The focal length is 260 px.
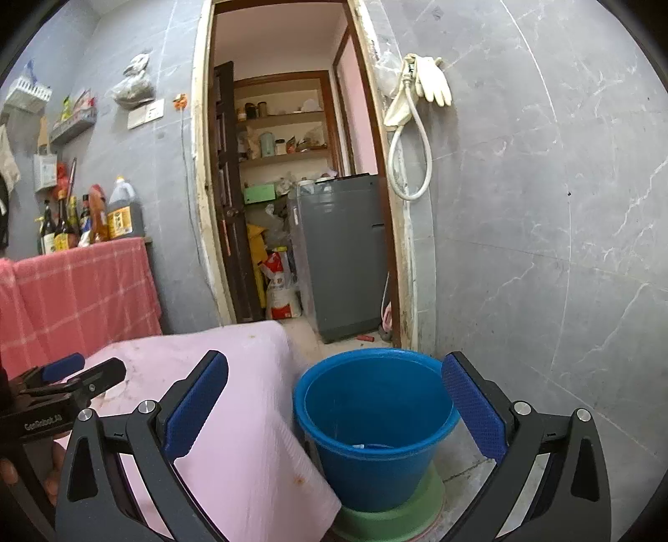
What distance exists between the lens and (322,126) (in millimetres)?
2015

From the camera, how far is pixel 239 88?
1.702 meters

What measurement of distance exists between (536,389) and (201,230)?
3.795 ft

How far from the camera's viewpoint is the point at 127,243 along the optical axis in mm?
597

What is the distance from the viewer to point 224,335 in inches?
16.63

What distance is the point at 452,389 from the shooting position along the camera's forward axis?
0.095 metres

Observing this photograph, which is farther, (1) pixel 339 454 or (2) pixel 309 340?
(2) pixel 309 340

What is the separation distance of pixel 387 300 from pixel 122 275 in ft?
4.047

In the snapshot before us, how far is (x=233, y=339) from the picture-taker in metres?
0.401

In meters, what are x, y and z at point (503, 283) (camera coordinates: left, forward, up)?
(-0.479, 0.601, -0.013)

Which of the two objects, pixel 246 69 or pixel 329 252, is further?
pixel 246 69

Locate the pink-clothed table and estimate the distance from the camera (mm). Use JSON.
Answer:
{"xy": [233, 400], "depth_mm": 251}

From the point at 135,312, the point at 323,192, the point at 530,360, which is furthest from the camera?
the point at 323,192

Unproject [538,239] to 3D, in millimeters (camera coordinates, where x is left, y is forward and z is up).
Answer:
(-484, 453, 91)

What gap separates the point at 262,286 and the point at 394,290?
1068 mm

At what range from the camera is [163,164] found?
2.358ft

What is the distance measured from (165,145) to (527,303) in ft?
4.110

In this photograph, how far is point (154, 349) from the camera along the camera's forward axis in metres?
0.399

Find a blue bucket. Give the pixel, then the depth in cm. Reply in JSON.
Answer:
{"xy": [376, 422], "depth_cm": 52.0}
